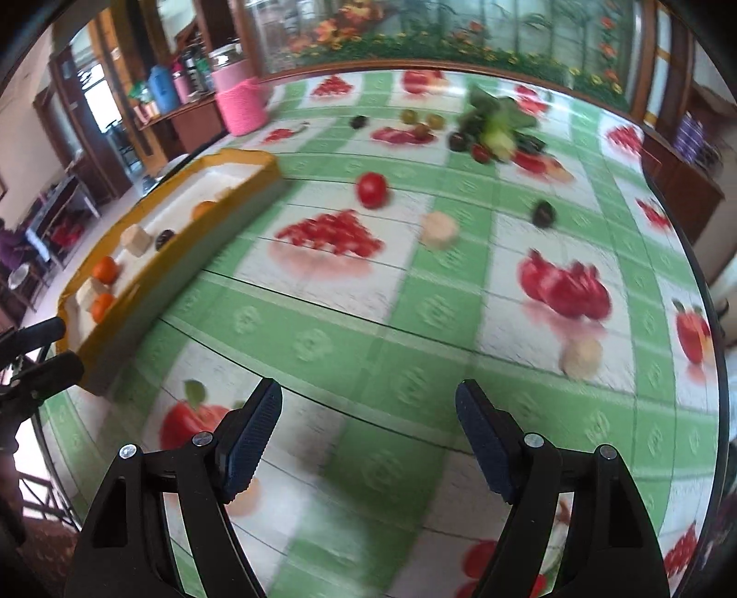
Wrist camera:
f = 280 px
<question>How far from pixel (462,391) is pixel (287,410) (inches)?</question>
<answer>Looks like 3.9 inches.</answer>
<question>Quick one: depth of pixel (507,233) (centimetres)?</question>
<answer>It's about 21.0 centimetres away.</answer>
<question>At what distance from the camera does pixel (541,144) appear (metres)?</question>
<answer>Close to 0.261 metres.</answer>
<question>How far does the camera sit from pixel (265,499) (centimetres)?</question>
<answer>Estimated at 12.3 centimetres.</answer>
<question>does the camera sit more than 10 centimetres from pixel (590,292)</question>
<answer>yep</answer>
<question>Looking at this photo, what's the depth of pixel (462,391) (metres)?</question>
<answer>0.105 metres.</answer>
